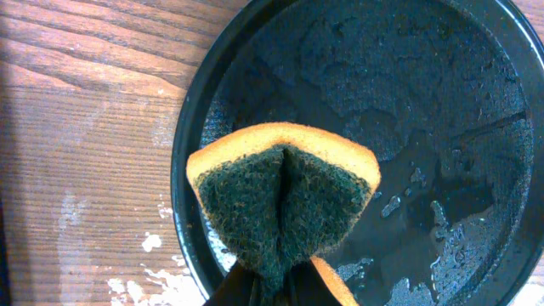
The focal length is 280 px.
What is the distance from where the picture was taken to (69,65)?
189mm

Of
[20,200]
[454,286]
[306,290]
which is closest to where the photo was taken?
[306,290]

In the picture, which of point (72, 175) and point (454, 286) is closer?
point (72, 175)

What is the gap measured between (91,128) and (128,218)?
71mm

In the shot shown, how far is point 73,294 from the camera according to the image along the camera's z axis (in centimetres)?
20.4

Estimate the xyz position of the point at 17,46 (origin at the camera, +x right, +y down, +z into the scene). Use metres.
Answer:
(-0.171, -0.071, 0.182)

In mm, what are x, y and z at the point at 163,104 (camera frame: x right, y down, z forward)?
(-82, -37, 205)

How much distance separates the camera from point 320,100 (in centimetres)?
22.8

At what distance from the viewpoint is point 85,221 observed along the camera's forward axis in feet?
0.658

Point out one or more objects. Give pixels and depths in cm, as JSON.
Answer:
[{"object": "folded orange sponge", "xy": [285, 191], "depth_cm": 7.1}]

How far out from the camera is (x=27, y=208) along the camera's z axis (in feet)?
0.630

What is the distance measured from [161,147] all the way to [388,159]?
191mm

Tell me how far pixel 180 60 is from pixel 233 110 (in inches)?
2.08

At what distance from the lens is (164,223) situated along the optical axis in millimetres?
213

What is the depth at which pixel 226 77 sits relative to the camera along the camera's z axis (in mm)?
207

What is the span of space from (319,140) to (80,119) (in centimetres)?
19.5

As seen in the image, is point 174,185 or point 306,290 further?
point 174,185

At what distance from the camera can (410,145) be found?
0.821 ft
